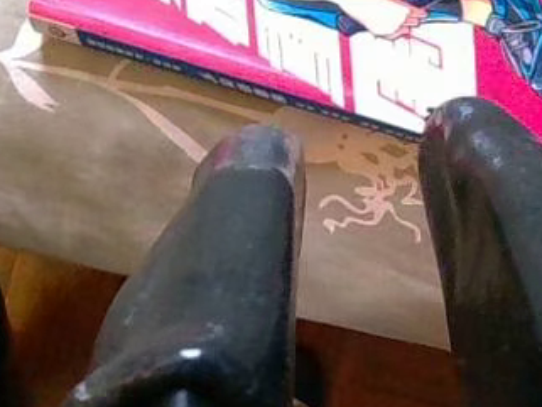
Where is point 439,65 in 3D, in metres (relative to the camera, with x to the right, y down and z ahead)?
(0.057, -0.046, 0.227)

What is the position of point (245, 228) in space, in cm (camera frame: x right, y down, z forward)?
(-0.2, 0.3, 6.7)

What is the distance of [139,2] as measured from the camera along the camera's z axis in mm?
235

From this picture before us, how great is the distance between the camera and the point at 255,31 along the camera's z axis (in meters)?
0.232

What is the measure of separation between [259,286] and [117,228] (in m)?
0.209

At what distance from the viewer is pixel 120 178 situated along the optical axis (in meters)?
0.256

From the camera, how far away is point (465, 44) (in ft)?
0.744

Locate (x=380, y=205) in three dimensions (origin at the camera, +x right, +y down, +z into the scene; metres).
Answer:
(0.039, 0.001, 0.242)

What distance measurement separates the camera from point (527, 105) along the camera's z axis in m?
0.223

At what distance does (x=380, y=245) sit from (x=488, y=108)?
0.521 feet

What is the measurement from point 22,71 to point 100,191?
49 mm

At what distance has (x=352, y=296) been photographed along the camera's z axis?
25.2cm

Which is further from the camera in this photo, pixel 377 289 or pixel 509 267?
pixel 377 289

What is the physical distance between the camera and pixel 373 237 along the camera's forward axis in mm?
246

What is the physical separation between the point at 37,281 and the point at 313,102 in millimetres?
595

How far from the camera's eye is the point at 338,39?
23.0cm

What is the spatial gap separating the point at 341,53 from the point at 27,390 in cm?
64.4

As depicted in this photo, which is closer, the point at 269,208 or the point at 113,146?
the point at 269,208

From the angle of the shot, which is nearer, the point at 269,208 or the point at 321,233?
the point at 269,208

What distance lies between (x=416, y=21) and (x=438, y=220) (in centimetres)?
15.4

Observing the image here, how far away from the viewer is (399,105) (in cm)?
22.8
